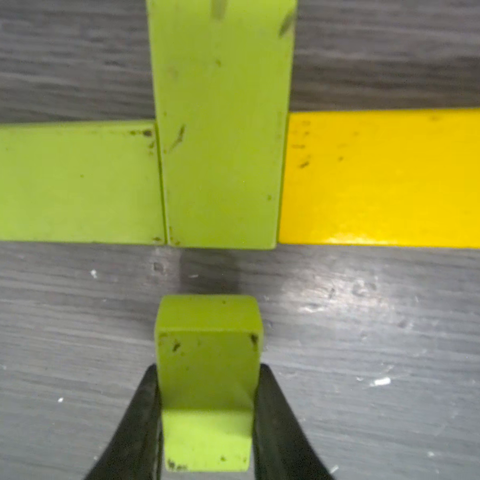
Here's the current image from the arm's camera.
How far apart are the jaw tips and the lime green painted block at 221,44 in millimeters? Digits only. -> 95
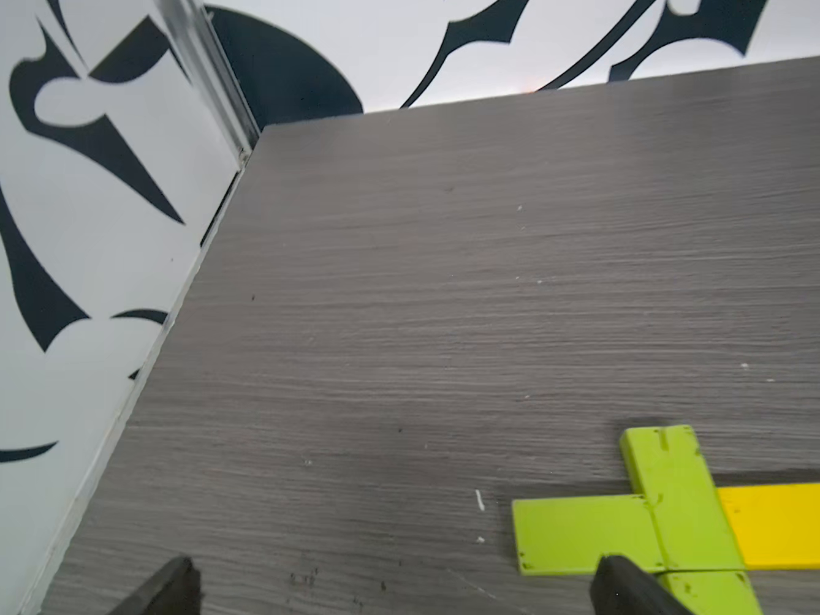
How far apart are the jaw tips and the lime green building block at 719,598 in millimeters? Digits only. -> 160
